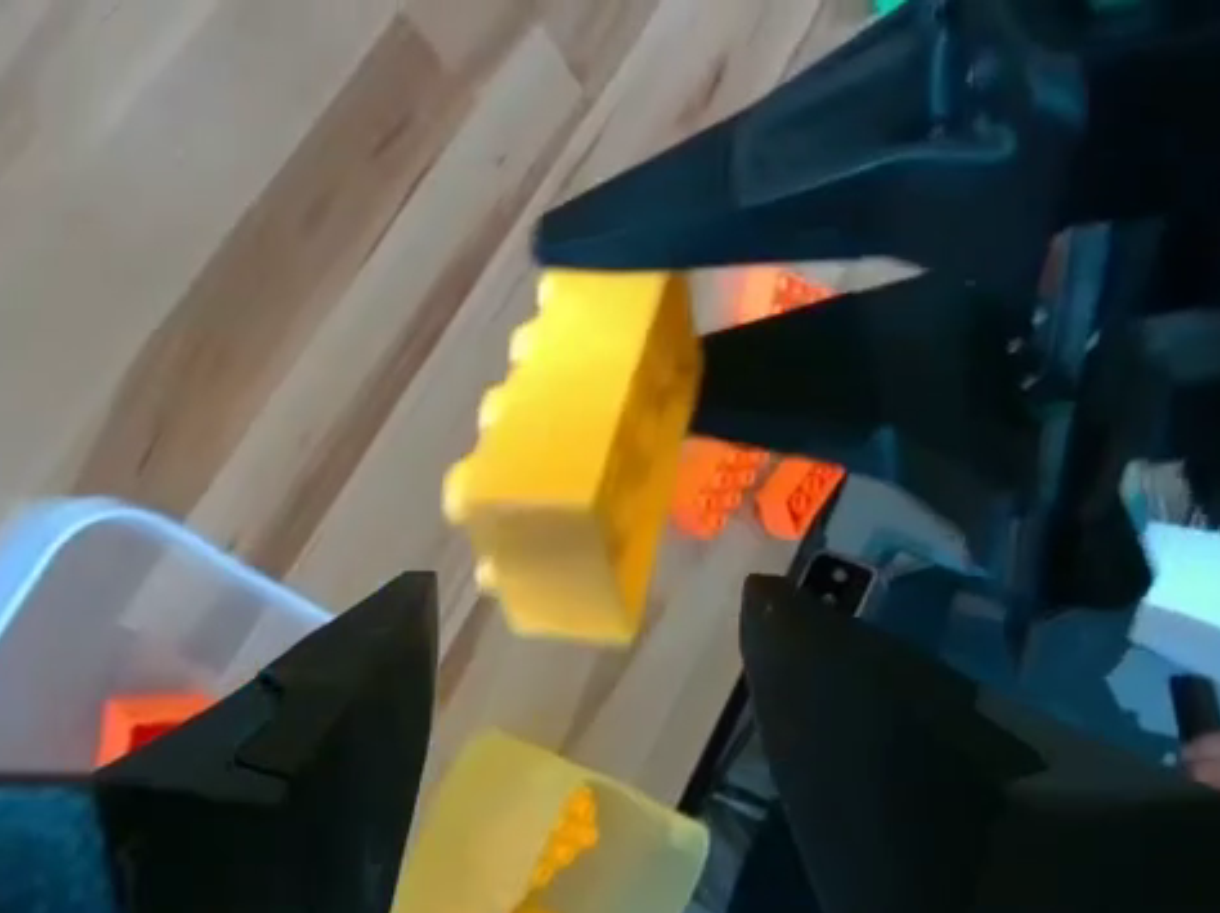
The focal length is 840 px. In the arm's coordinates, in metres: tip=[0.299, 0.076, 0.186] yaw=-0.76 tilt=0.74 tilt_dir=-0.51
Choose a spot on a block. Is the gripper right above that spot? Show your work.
Block: pixel (577, 461)
Going straight down, the gripper lands at: (126, 443)
Offset right in the image ≈ 0.008 m
Offset up in the image ≈ 0.017 m, ignoring height (the point only appears below the landing spot because of the viewpoint)
Image right, in the arm's axes = (cos(yaw), sin(yaw)) = (cos(-0.76), sin(-0.76)) = (0.725, -0.689)
Image up, in the arm's axes = (-sin(yaw), cos(yaw)) = (0.689, 0.725)
Move = offset right · image right + offset up · image up = 0.008 · (0.725, -0.689) + 0.017 · (0.689, 0.725) = (0.018, 0.007) m
Goal = tip + move = (0.299, 0.076) + (0.018, 0.007) = (0.317, 0.083) m
Distance to move = √(0.018² + 0.007²) = 0.019 m
Lined up (within 0.02 m)? 0.019 < 0.02, so yes
